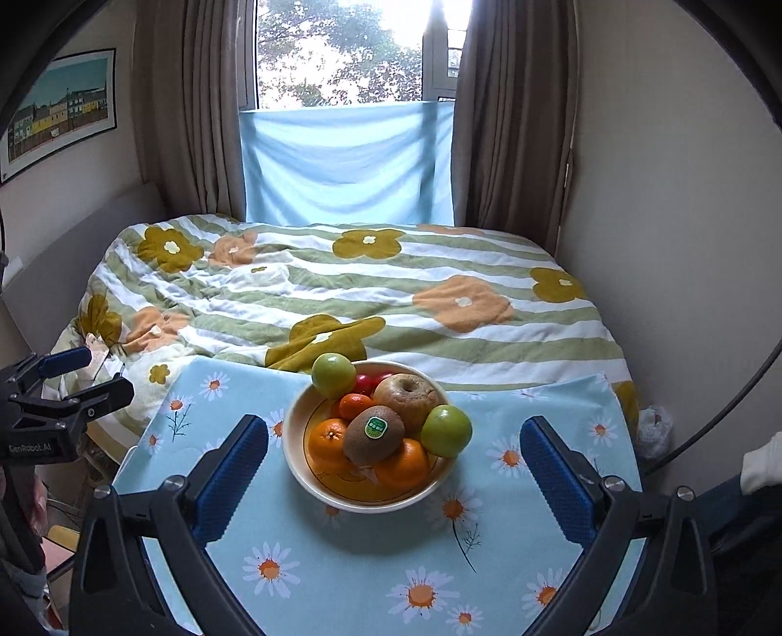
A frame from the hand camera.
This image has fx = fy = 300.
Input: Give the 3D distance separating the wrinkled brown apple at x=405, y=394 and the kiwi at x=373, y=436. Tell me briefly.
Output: Between the wrinkled brown apple at x=405, y=394 and the kiwi at x=373, y=436, the distance is 6.5 cm.
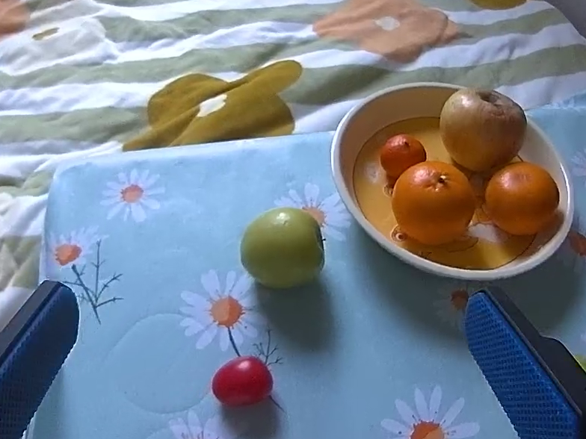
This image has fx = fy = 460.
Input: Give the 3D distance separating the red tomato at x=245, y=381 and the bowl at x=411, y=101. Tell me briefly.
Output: Between the red tomato at x=245, y=381 and the bowl at x=411, y=101, the distance is 27.9 cm.
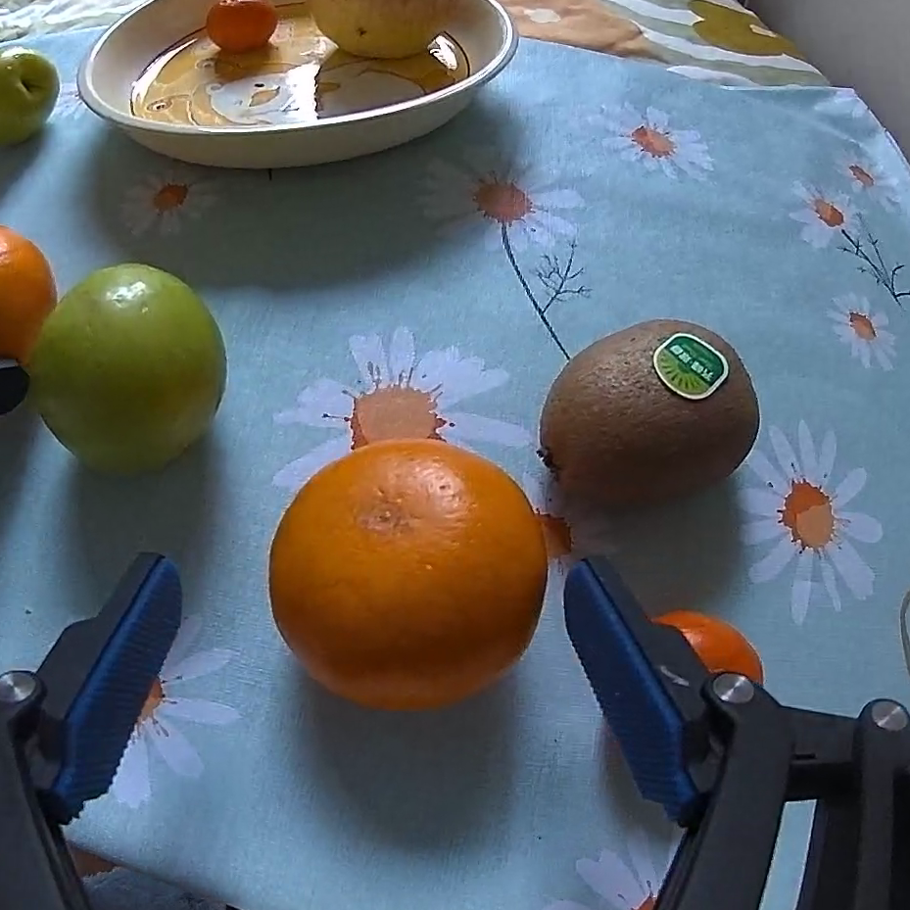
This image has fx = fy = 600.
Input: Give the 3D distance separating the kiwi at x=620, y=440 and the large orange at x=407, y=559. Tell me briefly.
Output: Between the kiwi at x=620, y=440 and the large orange at x=407, y=559, the distance is 6.4 cm.
